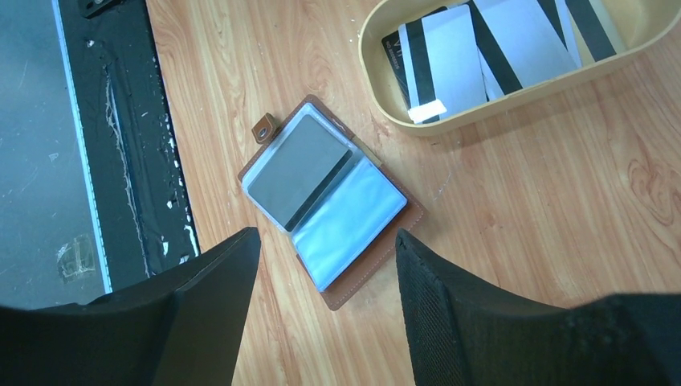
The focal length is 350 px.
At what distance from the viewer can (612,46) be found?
23.2cm

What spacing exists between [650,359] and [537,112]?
261 mm

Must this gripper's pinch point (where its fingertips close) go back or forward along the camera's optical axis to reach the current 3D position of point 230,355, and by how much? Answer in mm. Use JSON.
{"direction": "back", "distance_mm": 38}

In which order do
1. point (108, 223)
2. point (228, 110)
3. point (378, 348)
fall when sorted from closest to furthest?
point (378, 348)
point (228, 110)
point (108, 223)

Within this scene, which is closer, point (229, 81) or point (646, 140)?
point (646, 140)

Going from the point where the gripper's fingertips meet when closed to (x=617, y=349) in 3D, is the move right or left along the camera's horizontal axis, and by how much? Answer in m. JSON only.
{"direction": "right", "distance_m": 0.034}

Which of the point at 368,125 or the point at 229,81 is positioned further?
the point at 229,81

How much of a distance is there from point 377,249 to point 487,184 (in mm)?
97

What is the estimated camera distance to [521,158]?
0.253 m

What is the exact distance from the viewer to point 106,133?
38.4 centimetres

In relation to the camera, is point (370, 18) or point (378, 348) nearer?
point (370, 18)

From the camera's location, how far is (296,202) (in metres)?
0.287

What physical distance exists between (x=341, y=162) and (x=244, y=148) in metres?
0.107

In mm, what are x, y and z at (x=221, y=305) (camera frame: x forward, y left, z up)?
(102, 35, -34)

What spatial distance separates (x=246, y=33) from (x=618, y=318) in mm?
364

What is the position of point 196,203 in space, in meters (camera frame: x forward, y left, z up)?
(0.343, 0.141, -0.012)

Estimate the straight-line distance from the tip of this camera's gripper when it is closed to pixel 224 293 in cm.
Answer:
5.4

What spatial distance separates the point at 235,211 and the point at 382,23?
0.682 ft

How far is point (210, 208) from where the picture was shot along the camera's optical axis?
338 millimetres

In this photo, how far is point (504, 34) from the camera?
0.822 ft

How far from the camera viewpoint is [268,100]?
323mm

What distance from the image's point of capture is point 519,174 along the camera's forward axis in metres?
0.253

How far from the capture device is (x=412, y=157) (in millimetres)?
278

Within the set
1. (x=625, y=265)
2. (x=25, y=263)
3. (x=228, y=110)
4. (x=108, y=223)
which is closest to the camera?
(x=625, y=265)

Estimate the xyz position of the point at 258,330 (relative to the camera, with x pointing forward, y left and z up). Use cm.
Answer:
(31.4, 7.2, -12.7)

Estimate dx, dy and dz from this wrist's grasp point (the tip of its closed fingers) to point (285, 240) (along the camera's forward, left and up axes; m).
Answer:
(0.161, 0.041, -0.025)

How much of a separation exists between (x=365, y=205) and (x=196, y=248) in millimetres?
187
